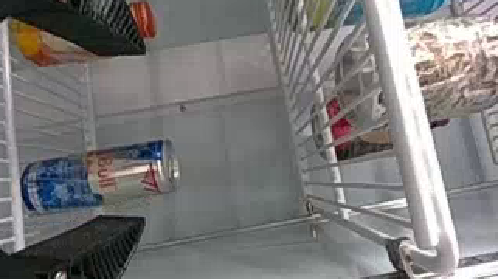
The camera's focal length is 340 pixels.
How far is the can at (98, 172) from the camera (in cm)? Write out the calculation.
Real span ≈ 4.9 cm
Edge pixels: (95, 152), (105, 204)
Apparent span = √((105 − 95)² + (204 − 152)²) = 53 px
Depth = focal length × real span ÷ apparent span = 340 × 4.9 ÷ 53 = 31.4 cm
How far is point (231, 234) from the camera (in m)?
0.436
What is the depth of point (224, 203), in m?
0.470
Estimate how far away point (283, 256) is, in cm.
26.7
